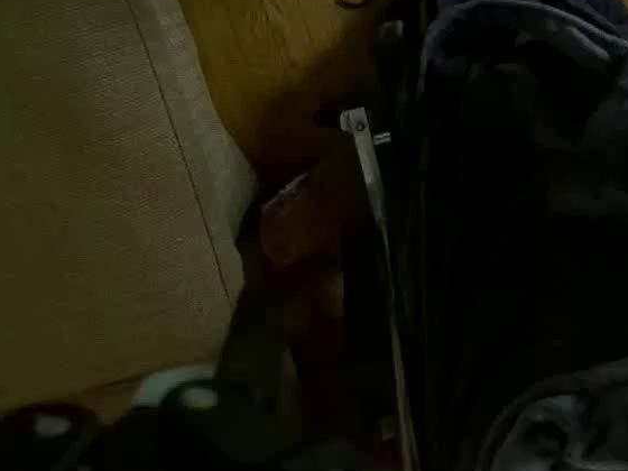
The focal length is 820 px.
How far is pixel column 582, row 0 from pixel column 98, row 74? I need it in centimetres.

In the real scene, pixel column 582, row 0 and pixel column 98, row 74 are separated by 61.8 centimeters, point to point.

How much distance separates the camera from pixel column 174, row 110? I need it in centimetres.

The z-distance from the camera to pixel column 174, row 110 is 87.0 centimeters.

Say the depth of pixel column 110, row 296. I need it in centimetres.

Pixel column 110, row 296 appears at a camera distance of 88.9 centimeters.

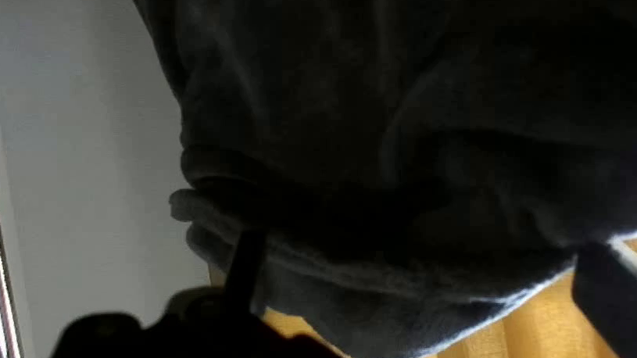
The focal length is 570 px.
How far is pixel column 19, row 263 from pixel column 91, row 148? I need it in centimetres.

In the real scene, pixel column 19, row 263 and pixel column 91, row 148 are separated by 37.0 centimeters, point to point.

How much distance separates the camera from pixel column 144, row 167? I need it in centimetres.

The z-distance from the camera to pixel column 144, row 167 is 126.7 centimeters.

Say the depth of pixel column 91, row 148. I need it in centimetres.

Pixel column 91, row 148 appears at a camera distance of 132.4 centimeters.

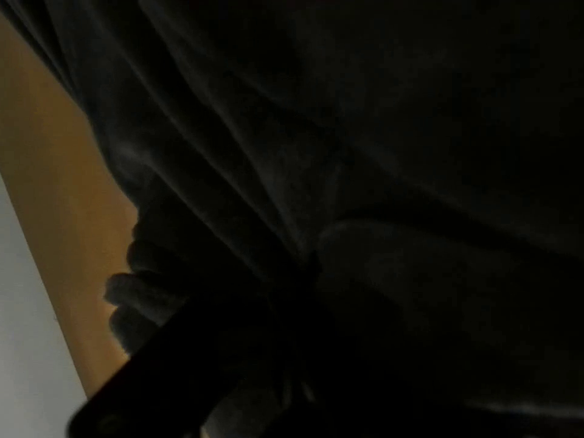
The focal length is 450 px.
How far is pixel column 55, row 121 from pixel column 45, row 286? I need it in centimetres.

In the real scene, pixel column 55, row 121 and pixel column 45, row 286 are separated by 35.0 centimeters, point to point.

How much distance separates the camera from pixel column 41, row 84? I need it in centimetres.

The z-distance from the camera to pixel column 41, row 84 is 84.5 centimeters.

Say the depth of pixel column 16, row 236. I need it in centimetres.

Pixel column 16, row 236 appears at a camera distance of 96.1 centimeters.

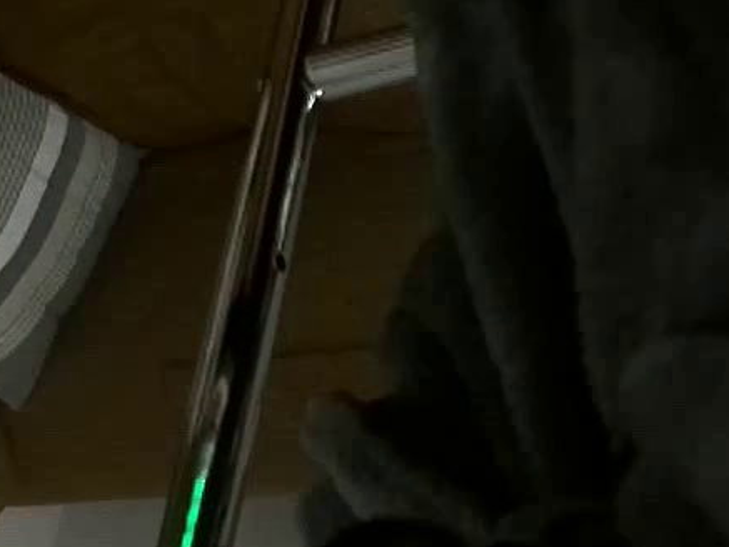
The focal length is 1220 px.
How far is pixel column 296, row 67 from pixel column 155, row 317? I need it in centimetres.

In the real scene, pixel column 296, row 67 and pixel column 155, row 317 are separated by 73.4 centimeters, point to point.

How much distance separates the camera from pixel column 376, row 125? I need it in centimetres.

The z-distance from the camera to pixel column 376, row 125 is 119.1 centimeters.

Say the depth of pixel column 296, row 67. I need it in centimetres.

Pixel column 296, row 67 appears at a camera distance of 55.0 centimeters.

